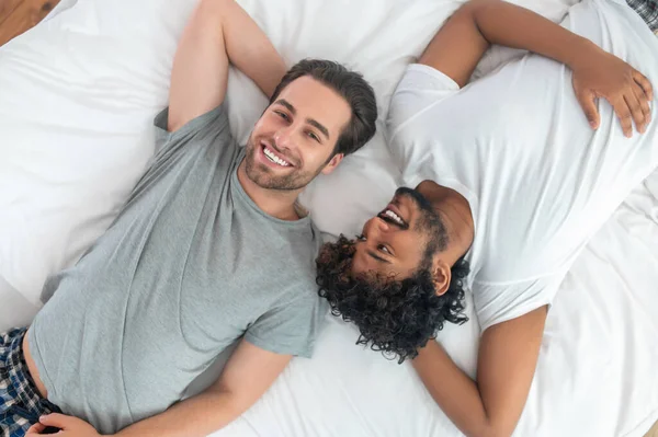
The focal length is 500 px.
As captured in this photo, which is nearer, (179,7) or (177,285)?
(177,285)

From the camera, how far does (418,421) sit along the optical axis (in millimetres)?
1188

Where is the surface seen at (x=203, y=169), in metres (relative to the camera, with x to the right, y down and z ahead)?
(-0.30, -0.12, 1.22)

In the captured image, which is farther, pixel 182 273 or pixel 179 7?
pixel 179 7

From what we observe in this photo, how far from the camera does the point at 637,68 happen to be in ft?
3.87

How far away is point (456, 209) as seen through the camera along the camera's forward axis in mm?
1198

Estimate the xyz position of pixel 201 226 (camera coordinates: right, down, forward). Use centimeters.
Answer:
(-30, 2, 118)

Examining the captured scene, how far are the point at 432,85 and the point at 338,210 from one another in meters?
0.39

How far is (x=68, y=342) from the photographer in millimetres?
1102

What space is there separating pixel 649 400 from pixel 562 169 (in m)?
0.57

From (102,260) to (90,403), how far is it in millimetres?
318

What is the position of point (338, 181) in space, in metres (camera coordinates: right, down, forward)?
(0.02, -0.10, 1.32)

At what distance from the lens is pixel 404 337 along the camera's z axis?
113cm

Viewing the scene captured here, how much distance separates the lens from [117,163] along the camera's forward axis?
1286mm

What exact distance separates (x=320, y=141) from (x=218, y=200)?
285 mm

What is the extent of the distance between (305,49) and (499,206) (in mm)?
649

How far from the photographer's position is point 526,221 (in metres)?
1.14

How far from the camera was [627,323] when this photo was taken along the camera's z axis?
1.20 metres

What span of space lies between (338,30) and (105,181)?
0.72m

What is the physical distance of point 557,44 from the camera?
46.7 inches
